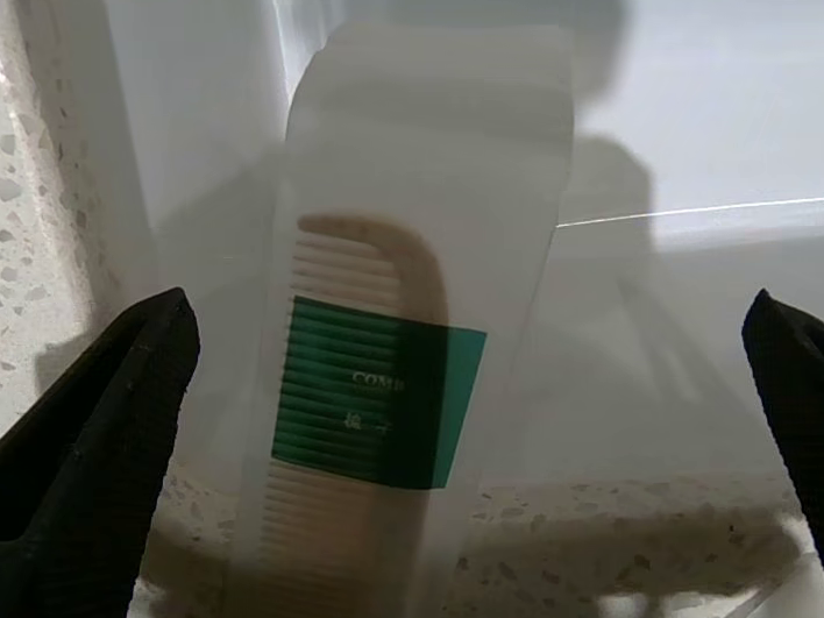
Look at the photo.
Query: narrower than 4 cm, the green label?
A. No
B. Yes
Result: B
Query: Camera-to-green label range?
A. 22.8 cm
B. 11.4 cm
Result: B
